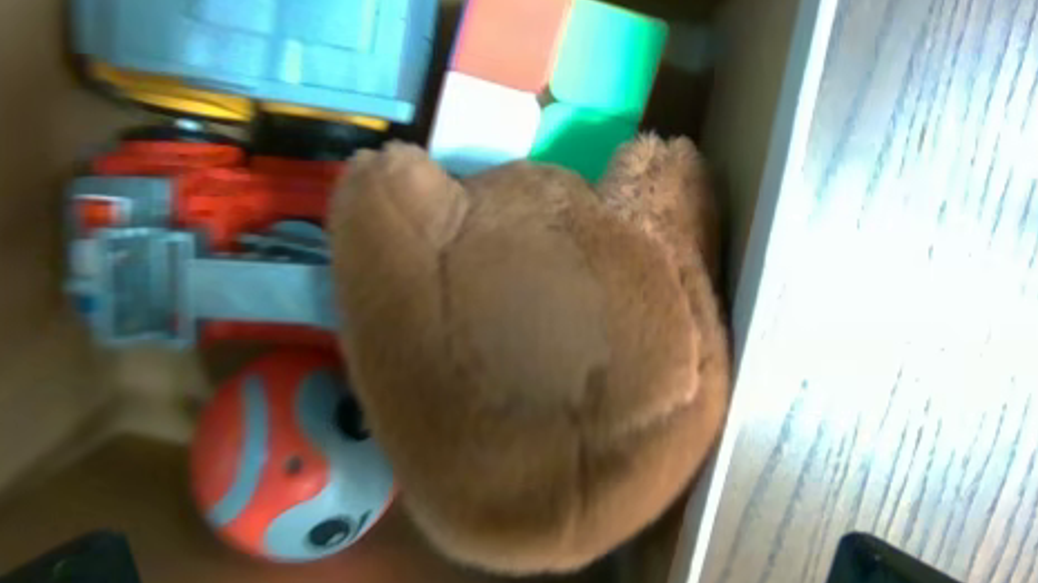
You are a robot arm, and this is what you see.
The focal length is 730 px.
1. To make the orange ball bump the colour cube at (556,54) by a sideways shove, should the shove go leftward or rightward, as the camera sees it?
rightward
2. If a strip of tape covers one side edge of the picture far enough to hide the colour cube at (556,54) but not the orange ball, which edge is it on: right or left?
right
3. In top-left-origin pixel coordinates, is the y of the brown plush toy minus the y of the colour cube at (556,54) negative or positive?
positive
